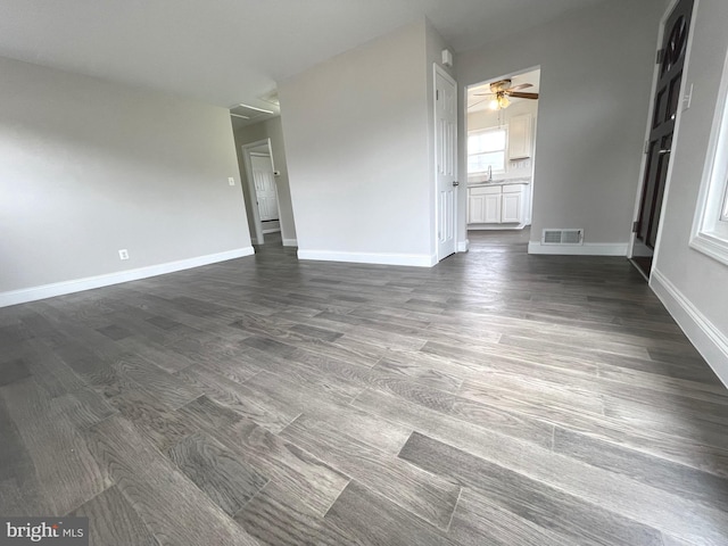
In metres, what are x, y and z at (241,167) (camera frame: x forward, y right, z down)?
(6.29, -2.74, -2.36)

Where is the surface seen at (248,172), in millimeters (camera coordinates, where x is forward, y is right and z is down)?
(5875, -2414, -2105)

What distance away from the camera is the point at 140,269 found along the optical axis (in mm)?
3688

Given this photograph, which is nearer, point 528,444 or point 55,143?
point 528,444

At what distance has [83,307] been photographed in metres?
2.62

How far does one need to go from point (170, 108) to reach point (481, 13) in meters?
3.97

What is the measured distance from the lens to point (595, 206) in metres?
3.08

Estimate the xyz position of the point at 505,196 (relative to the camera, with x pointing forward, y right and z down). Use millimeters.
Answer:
(5648, 2847, -1543)

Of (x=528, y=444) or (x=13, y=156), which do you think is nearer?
(x=528, y=444)

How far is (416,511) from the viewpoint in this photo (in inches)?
28.4

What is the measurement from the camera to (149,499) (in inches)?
31.4

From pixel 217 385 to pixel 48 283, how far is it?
128 inches

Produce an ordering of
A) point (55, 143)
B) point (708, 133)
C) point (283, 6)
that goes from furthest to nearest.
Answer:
1. point (55, 143)
2. point (283, 6)
3. point (708, 133)

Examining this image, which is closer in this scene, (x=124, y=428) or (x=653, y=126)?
(x=124, y=428)

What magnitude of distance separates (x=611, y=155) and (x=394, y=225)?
7.68ft

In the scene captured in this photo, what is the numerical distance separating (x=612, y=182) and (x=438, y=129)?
1909 mm

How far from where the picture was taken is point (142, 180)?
3.64 meters

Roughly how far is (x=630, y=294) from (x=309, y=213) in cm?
350

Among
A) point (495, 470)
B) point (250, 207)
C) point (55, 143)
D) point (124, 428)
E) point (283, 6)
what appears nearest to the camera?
point (495, 470)

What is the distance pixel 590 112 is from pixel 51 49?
531cm

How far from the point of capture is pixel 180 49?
9.41 feet

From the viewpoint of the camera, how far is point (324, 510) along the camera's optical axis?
0.74m

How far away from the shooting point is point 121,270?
11.6 feet
